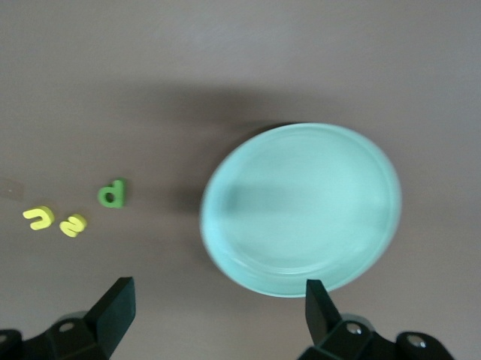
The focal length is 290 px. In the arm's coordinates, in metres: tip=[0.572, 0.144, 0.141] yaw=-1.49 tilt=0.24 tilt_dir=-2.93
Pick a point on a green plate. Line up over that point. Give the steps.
Green plate: pixel (301, 206)
Where the gripper would land: (225, 194)
Error right in the picture: about 0.079 m
Error up in the picture: about -0.020 m
Picture right, in the arm's axes = (cos(yaw), sin(yaw)) = (cos(-1.49), sin(-1.49)) = (0.081, -0.997)
Picture up, in the arm's axes = (-sin(yaw), cos(yaw)) = (0.997, 0.081)
Move = error right * picture right + error up * picture up = 0.079 * (0.081, -0.997) + (-0.020) * (0.997, 0.081) = (-0.014, -0.080) m
Target = tip + move = (0.572, 0.144) + (-0.014, -0.080) = (0.558, 0.064) m
Distance to move = sqrt((-0.014)^2 + (-0.080)^2) = 0.081 m
Lined up already (within 0.02 m)? 0.081 >= 0.02, so no
